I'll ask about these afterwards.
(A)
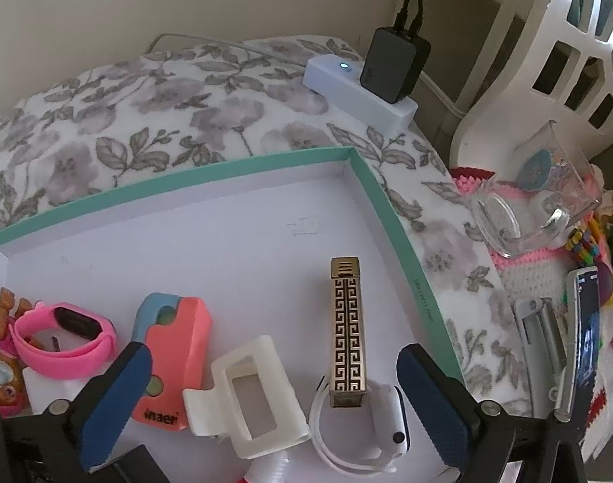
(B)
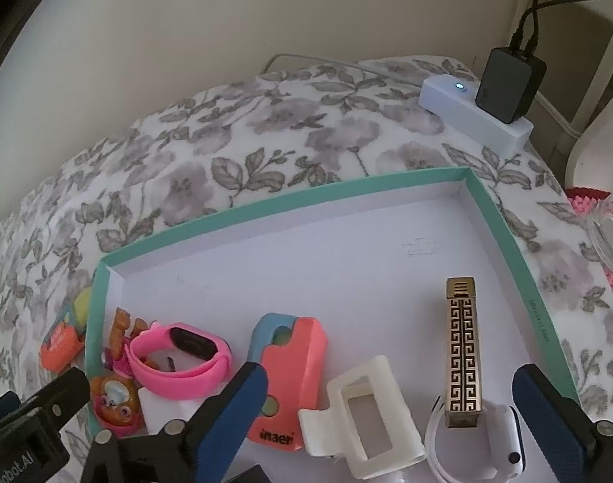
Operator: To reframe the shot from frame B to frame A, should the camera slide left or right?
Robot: Right
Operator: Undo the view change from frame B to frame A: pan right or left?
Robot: Left
